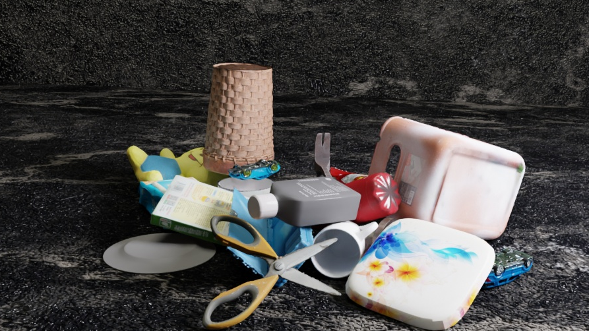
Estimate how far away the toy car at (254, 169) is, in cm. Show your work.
Opposite edges: (229, 176), (279, 164)
Real size ≈ 10.4 cm
Size in pixels = √((279 − 229)² + (176 − 164)²) = 51 px
Focal length ≈ 610 px
Depth = focal length × real size / size in pixels = 610 × 10.4 / 51 = 124.4 cm
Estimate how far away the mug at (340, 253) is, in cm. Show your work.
Opposite edges: (315, 268), (377, 223)
Real size ≈ 12.3 cm
Size in pixels = √((377 − 315)² + (268 − 223)²) = 77 px
Depth = focal length × real size / size in pixels = 610 × 12.3 / 77 = 97.4 cm
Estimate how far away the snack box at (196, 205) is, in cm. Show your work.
Opposite edges: (163, 194), (229, 214)
Real size ≈ 12.1 cm
Size in pixels = √((229 − 163)² + (214 − 194)²) = 69 px
Depth = focal length × real size / size in pixels = 610 × 12.1 / 69 = 107.0 cm
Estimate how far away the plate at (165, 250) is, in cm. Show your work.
Opposite edges: (102, 256), (215, 249)
Real size ≈ 18.9 cm
Size in pixels = √((215 − 102)² + (256 − 249)²) = 113 px
Depth = focal length × real size / size in pixels = 610 × 18.9 / 113 = 102.0 cm
